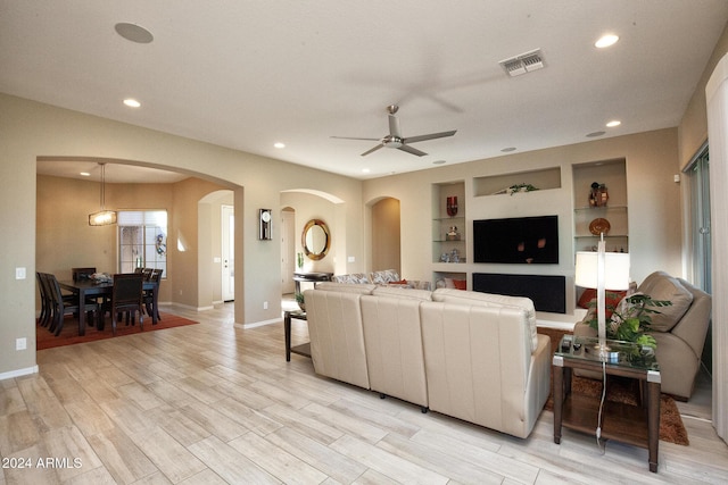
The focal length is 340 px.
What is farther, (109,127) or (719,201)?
(109,127)

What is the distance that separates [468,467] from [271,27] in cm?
325

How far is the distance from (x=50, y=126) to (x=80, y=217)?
16.0ft

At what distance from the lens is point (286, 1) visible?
7.24 ft

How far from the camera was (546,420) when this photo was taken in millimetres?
2607

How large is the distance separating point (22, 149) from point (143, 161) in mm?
1164

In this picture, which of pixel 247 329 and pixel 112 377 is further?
pixel 247 329

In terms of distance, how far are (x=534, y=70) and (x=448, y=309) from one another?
2.36m

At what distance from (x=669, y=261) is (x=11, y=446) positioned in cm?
723

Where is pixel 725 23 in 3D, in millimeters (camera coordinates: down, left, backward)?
(-1610, -2649, -2488)

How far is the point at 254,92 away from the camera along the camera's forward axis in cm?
350

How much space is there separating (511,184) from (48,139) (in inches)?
269

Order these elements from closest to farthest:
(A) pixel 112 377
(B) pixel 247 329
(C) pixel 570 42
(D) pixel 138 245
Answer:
1. (C) pixel 570 42
2. (A) pixel 112 377
3. (B) pixel 247 329
4. (D) pixel 138 245

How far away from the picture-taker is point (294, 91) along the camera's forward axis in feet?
11.4

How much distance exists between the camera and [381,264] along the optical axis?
8664mm

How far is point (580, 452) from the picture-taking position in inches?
86.3

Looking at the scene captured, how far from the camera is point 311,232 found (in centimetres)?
912

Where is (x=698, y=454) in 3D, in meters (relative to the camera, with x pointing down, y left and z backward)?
(1.36, -2.14, -2.17)

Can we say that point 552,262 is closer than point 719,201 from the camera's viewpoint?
No

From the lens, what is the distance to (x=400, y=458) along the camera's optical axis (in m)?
2.17

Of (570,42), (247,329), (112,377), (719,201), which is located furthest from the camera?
(247,329)

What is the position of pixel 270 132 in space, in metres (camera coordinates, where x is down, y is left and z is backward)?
(-1.53, 1.30, -4.70)

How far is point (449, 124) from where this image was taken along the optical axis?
14.6 ft
